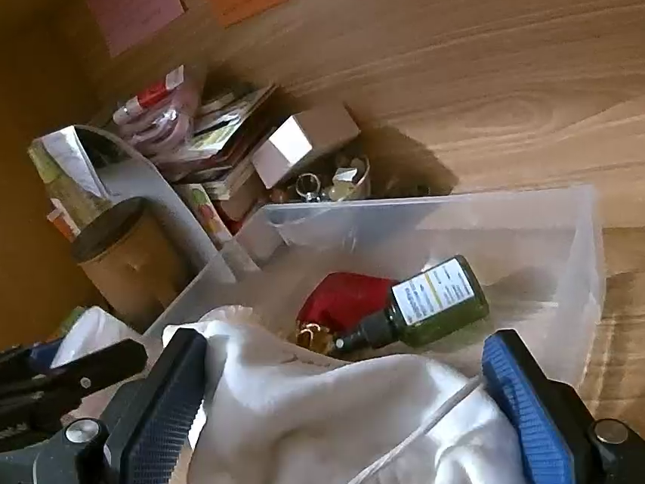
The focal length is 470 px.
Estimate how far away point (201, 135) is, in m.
0.405
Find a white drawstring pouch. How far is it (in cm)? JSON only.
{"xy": [319, 456], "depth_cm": 8.8}
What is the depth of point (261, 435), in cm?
8.7
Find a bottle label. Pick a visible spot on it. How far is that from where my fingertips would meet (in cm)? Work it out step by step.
Where the fingertips would meet: pixel (347, 348), depth ≈ 12.9 cm
Bottle label: pixel (436, 289), depth ≈ 26.0 cm
Forward = object depth - fingertip depth = 26.0 - 12.9 = 13.1 cm
Right of the fingertips ≈ 5.2 cm
Down from the fingertips ≈ 0.3 cm
Total distance = √(forward² + right² + down²) = √(13.1² + 5.2² + 0.3²) = 14.1 cm
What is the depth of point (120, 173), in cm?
41.5
